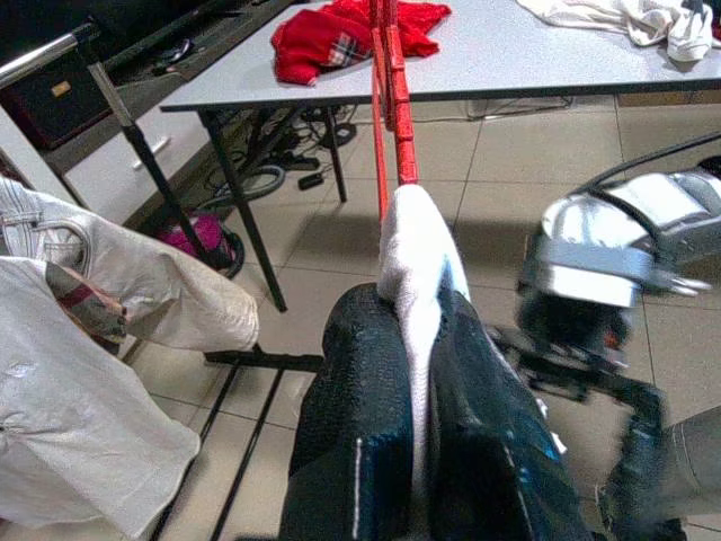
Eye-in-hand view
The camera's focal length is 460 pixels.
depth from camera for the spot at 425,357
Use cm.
~6.9 cm.
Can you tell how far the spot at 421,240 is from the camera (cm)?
~7.6 cm.
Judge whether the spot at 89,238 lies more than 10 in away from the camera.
Yes.
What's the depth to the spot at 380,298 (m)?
~0.082 m.
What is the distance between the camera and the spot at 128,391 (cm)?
~68.6 cm.
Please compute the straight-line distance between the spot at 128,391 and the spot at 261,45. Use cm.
~82.3 cm.
